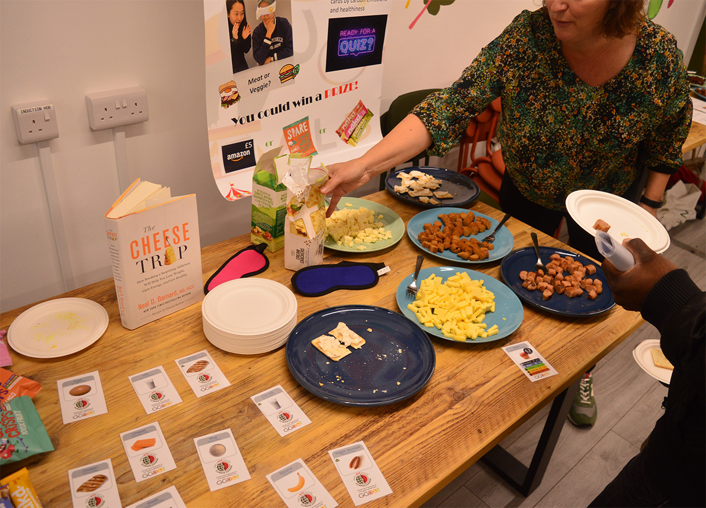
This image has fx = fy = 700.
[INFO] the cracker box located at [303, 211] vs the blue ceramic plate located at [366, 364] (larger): The blue ceramic plate
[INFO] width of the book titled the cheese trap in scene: 15.2 centimetres
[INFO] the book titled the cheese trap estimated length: 23.0 centimetres
